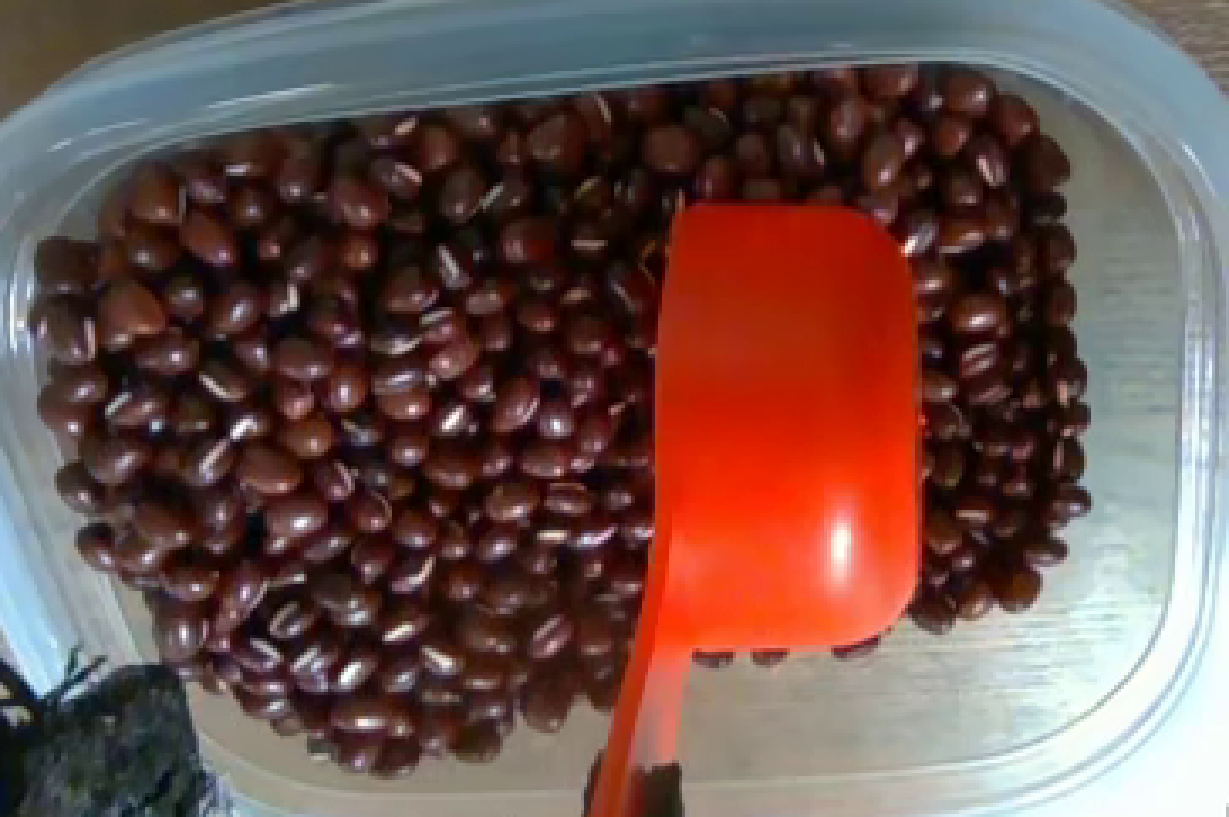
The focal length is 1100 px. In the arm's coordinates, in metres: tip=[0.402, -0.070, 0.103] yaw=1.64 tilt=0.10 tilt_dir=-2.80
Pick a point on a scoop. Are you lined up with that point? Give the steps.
Scoop: at (778, 433)
Going straight down, the gripper lands at: (741, 543)
Error right in the picture ~ 0.004 m
Error up in the picture ~ 0.013 m
Picture right, in the arm's axes = (cos(yaw), sin(yaw)) = (cos(1.64), sin(1.64)) = (-0.069, 0.998)
Picture up, in the arm's axes = (-sin(yaw), cos(yaw)) = (-0.998, -0.069)
Move = error right * picture right + error up * picture up = 0.004 * (-0.069, 0.998) + 0.013 * (-0.998, -0.069) = (-0.013, 0.003) m
New position = tip + move = (0.402, -0.070) + (-0.013, 0.003) = (0.389, -0.067) m
Distance to move = sqrt((-0.013)**2 + 0.003**2) = 0.013 m
Lined up (within 0.02 m)? 0.013 < 0.02, so yes
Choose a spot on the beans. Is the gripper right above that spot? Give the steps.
Beans: at (339, 470)
Going straight down, the gripper lands at: (741, 543)
Error right in the picture ~ -0.054 m
Error up in the picture ~ -0.001 m
Picture right, in the arm's axes = (cos(yaw), sin(yaw)) = (cos(1.64), sin(1.64)) = (-0.069, 0.998)
Picture up, in the arm's axes = (-sin(yaw), cos(yaw)) = (-0.998, -0.069)
Move = error right * picture right + error up * picture up = -0.054 * (-0.069, 0.998) + (-0.001) * (-0.998, -0.069) = (0.005, -0.054) m
New position = tip + move = (0.402, -0.070) + (0.005, -0.054) = (0.407, -0.124) m
Distance to move = sqrt(0.005**2 + (-0.054)**2) = 0.054 m
Lined up (within 0.02 m)? 0.054 >= 0.02, so no
